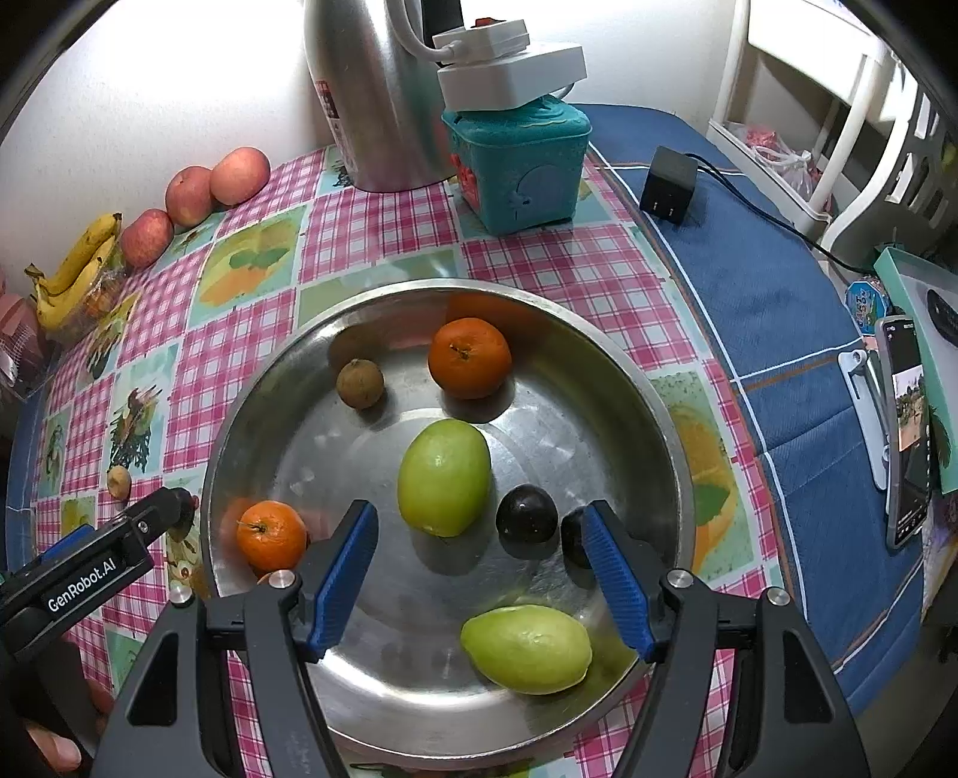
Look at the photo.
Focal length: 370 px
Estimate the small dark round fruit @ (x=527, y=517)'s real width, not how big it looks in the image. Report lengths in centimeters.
2.6
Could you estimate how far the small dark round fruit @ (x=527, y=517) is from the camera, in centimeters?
14.9
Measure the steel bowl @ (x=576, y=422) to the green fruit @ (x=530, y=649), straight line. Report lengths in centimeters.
10.8
